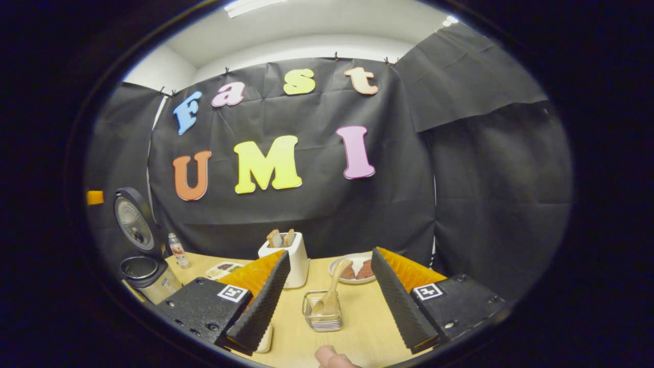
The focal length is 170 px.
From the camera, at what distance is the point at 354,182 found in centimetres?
78.5

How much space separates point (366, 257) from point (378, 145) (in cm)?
61.2

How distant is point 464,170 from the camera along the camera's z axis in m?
0.550

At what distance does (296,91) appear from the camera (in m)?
0.773

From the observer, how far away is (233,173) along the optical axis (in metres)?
0.737

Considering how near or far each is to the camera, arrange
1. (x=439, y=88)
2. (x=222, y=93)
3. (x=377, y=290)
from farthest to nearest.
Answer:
(x=222, y=93), (x=439, y=88), (x=377, y=290)

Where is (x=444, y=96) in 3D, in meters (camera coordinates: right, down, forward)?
(0.559, -0.485, 0.496)

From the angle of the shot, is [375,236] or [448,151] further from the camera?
[375,236]

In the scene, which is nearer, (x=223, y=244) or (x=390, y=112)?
(x=223, y=244)

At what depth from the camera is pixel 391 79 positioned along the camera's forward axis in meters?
0.773

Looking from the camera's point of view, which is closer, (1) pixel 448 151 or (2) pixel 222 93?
(1) pixel 448 151

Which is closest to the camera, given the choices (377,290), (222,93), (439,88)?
(377,290)

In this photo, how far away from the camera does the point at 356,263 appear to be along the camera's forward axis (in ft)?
1.775

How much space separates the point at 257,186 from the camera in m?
0.756

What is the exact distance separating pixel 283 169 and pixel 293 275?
0.546 metres

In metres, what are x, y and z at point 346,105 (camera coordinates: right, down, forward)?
(0.111, -0.507, 0.787)

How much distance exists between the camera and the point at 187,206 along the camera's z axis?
66.5 cm

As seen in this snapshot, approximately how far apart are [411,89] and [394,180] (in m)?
0.649

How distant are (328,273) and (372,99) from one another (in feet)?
3.274

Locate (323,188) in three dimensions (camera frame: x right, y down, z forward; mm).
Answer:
(-12, 8, 773)

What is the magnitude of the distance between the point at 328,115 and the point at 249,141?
17.57 inches

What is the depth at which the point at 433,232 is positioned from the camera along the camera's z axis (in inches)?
31.63

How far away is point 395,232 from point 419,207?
0.681ft
